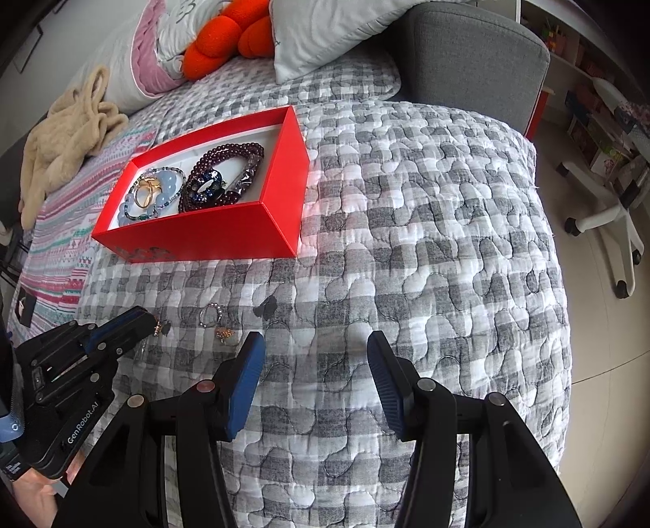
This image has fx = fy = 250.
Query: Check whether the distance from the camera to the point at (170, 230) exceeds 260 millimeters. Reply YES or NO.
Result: NO
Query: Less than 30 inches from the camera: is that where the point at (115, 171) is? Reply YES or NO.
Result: YES
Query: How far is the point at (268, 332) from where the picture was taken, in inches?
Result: around 5.8 inches
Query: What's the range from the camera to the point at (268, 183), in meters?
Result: around 0.117 meters
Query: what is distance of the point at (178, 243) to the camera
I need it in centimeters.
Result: around 15.6 centimeters
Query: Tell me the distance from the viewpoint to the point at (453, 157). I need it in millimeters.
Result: around 172 millimeters
